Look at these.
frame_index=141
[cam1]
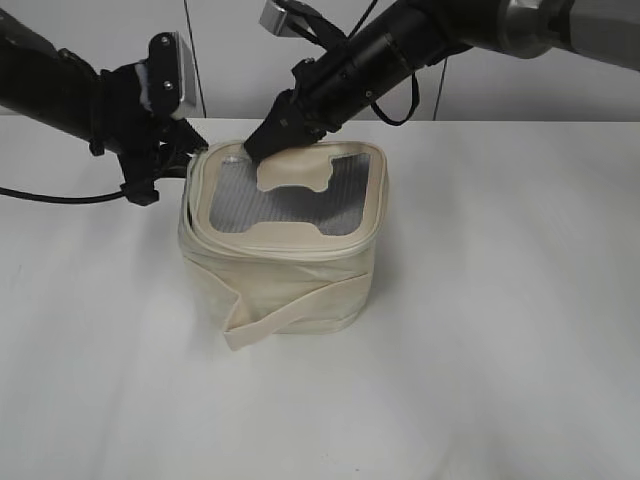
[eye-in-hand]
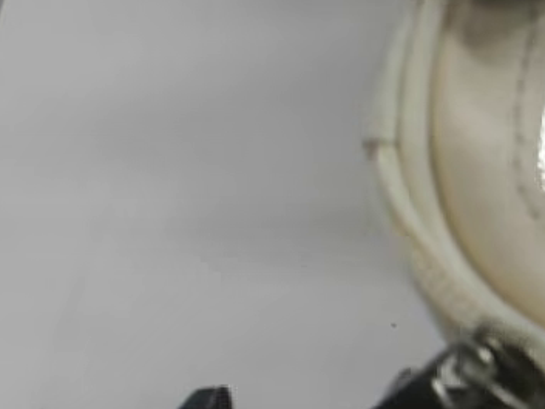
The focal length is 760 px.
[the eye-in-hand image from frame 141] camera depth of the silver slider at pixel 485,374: 78 mm.
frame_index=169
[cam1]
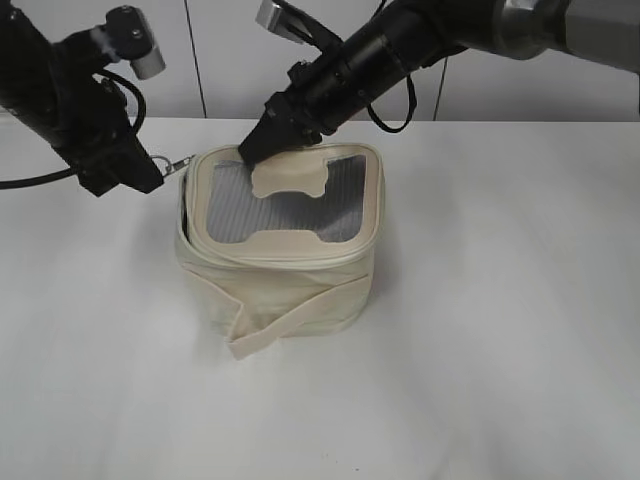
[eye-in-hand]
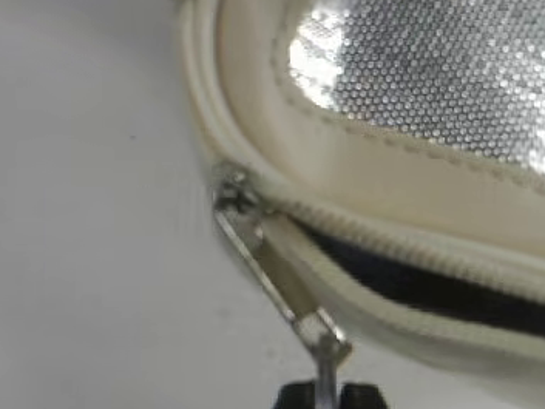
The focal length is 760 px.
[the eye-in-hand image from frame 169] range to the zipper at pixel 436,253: 114 mm.
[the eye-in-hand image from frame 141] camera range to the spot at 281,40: 298 mm.
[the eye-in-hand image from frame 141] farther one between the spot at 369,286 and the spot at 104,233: The spot at 104,233.
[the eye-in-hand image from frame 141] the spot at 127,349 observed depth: 284 mm.
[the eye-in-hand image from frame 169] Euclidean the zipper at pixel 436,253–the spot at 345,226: 15 mm.
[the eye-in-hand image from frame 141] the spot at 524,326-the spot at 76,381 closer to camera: The spot at 524,326.
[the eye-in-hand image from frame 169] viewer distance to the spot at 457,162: 120 mm.
